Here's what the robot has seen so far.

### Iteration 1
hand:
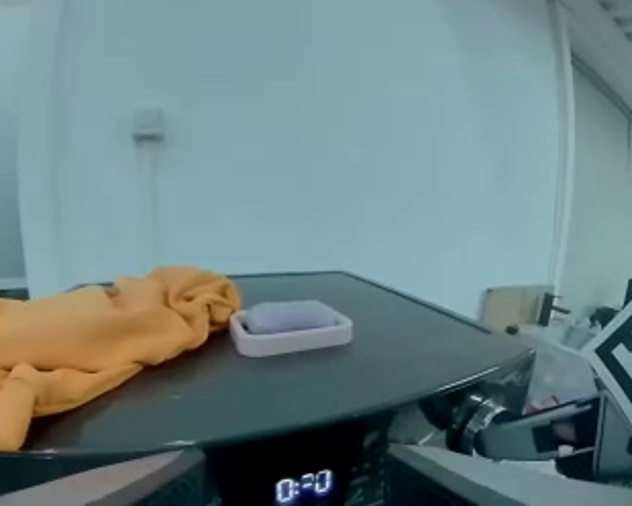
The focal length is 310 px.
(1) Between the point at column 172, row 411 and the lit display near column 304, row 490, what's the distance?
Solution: approximately 108 millimeters
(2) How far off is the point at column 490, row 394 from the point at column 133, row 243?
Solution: approximately 892 millimeters
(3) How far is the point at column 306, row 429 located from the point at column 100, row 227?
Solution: approximately 858 millimeters

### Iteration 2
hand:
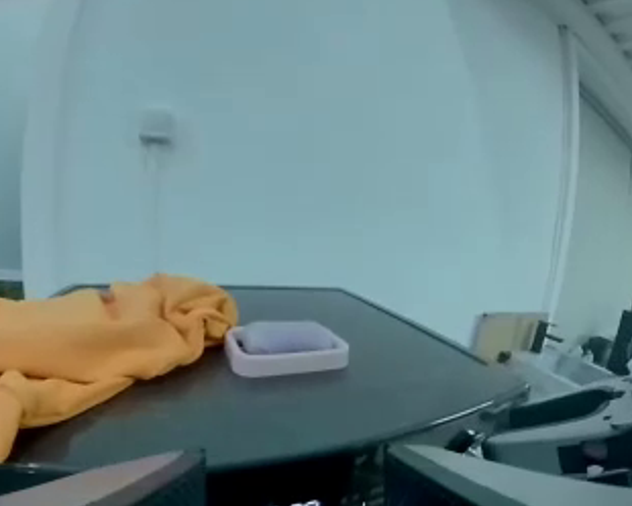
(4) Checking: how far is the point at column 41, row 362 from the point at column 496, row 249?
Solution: approximately 1551 millimeters
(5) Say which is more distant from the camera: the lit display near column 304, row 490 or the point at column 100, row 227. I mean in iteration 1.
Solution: the point at column 100, row 227
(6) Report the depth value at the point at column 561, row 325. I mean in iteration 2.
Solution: approximately 1898 millimeters
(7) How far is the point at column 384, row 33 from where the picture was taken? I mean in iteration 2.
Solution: approximately 1004 millimeters
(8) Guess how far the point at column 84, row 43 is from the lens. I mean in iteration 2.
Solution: approximately 677 millimeters
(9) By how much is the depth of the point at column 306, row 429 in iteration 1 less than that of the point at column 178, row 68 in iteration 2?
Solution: 615 millimeters
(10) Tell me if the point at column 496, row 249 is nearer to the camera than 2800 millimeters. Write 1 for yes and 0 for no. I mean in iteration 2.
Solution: 1
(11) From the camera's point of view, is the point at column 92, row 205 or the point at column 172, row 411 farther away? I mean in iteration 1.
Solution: the point at column 92, row 205
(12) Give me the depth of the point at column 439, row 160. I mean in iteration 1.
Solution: approximately 1151 millimeters
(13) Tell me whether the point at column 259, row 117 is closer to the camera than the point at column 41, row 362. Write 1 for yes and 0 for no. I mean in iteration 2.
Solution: 0
